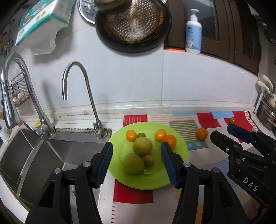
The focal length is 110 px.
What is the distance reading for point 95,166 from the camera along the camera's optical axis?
0.248ft

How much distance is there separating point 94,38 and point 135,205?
0.460m

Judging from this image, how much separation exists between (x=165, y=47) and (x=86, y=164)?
41.4 cm

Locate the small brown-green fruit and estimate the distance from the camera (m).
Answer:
(148, 160), 0.228 m

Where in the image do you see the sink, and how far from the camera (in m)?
(52, 155), 0.284 m

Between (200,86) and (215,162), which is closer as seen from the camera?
(215,162)

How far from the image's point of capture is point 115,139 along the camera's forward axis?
29.9 cm

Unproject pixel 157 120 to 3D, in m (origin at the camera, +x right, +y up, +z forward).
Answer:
(0.072, -0.013, 0.376)

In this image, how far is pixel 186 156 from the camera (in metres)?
0.235

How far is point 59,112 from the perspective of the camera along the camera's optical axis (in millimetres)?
407

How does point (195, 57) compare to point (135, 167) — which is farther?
point (195, 57)

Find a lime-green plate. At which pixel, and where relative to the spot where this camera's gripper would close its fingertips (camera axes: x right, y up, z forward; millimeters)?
[181,148], offset (121, -50, 129)

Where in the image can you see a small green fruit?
(141, 134)

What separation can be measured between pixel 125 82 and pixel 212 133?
0.306 meters

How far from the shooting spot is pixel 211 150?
0.837 ft

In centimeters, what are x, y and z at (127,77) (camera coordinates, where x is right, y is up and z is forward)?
(-3.2, 13.4, 33.7)

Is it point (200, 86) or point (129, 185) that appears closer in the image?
point (129, 185)

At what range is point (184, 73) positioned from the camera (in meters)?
0.321

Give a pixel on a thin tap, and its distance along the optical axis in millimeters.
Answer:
(92, 101), 282 millimeters

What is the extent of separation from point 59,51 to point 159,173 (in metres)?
0.505

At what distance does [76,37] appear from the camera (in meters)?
0.236

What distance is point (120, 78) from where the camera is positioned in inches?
13.35
